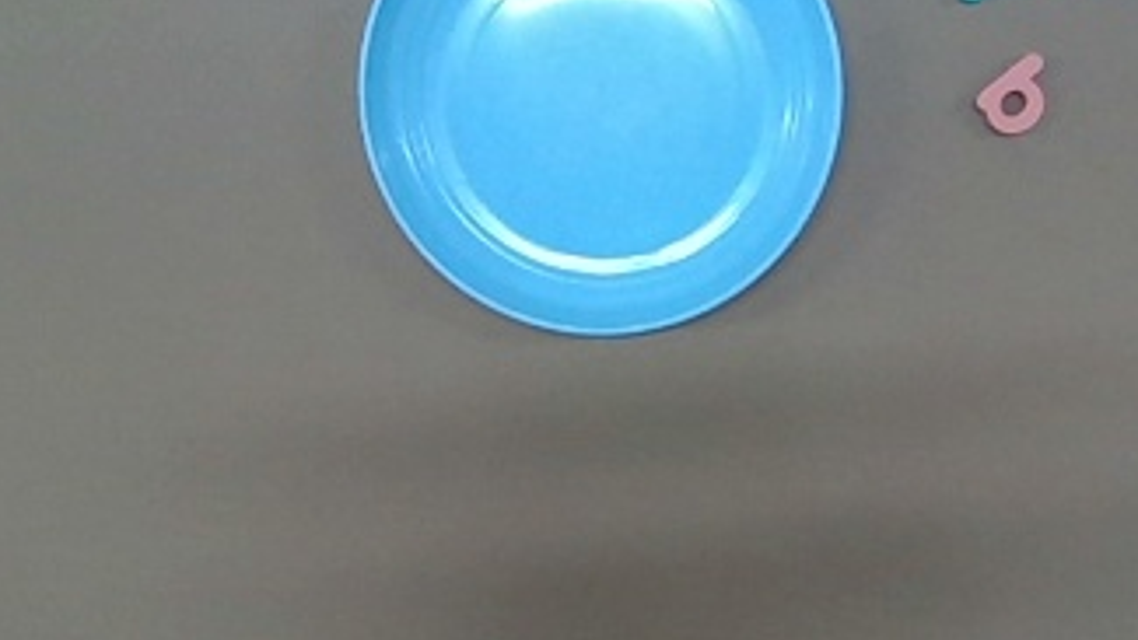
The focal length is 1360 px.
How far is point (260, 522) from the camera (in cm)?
61.8
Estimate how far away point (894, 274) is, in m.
0.59
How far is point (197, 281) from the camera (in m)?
0.60
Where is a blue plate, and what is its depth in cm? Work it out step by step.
Position in the image: (600, 85)
Opposite edges: (358, 92), (845, 92)
Size in the image = 845 - 358 = 487 px
Real size ≈ 19.9 cm
Distance = focal length * real size / size in the image = 1360 * 19.9 / 487 = 55.6 cm
